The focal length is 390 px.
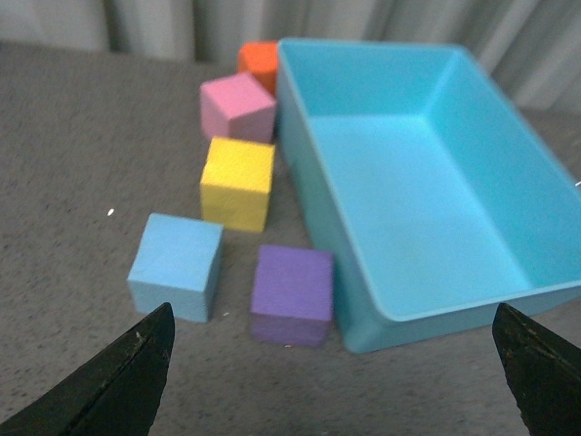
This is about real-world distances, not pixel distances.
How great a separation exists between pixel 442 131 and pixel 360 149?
0.394ft

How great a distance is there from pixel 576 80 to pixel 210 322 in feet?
2.11

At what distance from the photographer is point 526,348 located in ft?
0.28

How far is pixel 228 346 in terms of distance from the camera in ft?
1.01

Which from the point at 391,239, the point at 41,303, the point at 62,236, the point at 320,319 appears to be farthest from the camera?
the point at 391,239

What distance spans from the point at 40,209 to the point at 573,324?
52.1 cm

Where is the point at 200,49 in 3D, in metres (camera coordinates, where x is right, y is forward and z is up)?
(-0.128, 0.560, 0.241)

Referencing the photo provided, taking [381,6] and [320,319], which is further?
[381,6]

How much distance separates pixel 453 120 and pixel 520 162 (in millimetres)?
117

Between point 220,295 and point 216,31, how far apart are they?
0.39 m

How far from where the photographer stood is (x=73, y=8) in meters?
0.47

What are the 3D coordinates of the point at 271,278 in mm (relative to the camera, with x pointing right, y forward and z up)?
(-13, 283, -44)

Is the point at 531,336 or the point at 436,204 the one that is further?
the point at 436,204

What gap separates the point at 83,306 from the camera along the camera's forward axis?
0.31 meters

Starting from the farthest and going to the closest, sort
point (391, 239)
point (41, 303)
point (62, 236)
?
point (391, 239) → point (62, 236) → point (41, 303)

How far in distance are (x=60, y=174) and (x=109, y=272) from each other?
127mm

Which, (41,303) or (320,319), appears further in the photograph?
(41,303)

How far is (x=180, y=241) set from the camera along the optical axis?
29.5cm

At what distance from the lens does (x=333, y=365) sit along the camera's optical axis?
311 millimetres

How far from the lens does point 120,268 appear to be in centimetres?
33.4

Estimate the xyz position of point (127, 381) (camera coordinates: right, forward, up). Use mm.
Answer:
(-32, 75, -32)

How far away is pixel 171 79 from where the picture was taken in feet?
1.66

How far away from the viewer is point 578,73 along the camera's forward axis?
578 millimetres
